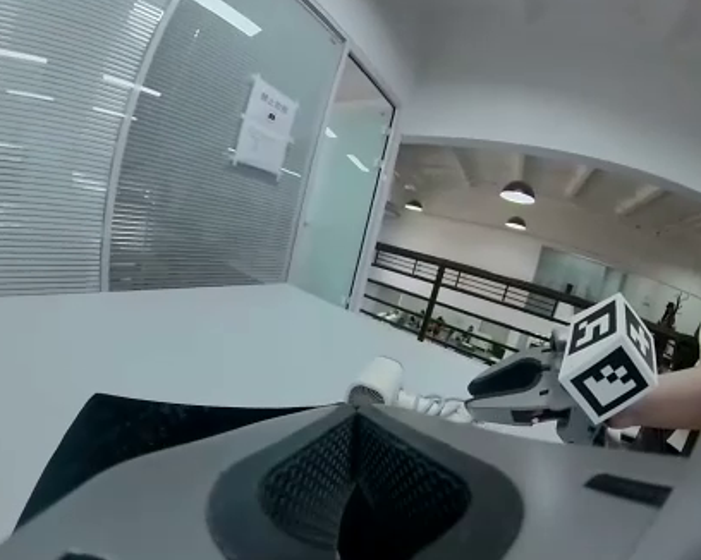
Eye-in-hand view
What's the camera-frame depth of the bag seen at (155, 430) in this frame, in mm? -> 230 mm from the camera.
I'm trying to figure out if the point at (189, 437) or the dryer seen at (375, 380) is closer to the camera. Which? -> That would be the point at (189, 437).
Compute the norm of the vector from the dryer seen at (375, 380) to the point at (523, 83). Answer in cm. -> Close to 275.7 cm.
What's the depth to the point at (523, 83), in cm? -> Somewhere near 170.0 cm.
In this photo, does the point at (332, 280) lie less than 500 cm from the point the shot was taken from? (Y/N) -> Y
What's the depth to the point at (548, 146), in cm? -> Close to 164.2 cm.
